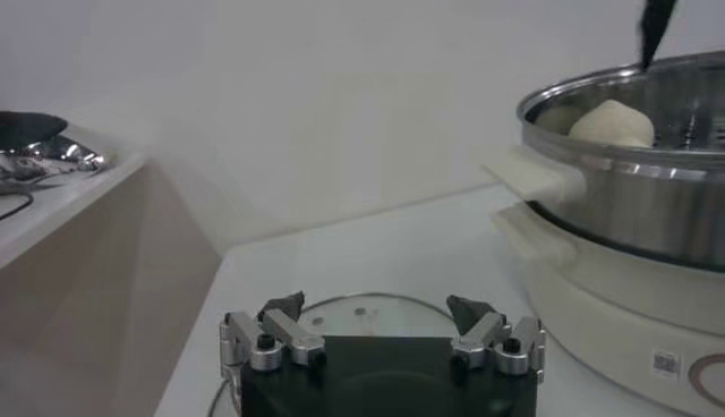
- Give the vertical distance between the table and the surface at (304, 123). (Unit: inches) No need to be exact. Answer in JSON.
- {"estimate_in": 7}
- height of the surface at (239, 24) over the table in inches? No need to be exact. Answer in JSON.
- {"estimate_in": 14}
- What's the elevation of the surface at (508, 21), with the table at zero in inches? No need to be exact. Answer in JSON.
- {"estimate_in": 11}
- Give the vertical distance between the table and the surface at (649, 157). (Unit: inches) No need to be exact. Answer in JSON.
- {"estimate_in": 9}
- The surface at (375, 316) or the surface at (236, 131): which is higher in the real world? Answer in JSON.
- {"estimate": "surface at (236, 131)"}
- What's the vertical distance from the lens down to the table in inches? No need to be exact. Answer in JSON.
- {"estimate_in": 13}
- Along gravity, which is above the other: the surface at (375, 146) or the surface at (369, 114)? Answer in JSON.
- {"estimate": "surface at (369, 114)"}
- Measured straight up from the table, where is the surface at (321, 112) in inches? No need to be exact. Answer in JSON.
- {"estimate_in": 8}
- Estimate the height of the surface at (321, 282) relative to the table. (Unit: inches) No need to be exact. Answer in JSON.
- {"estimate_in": 0}
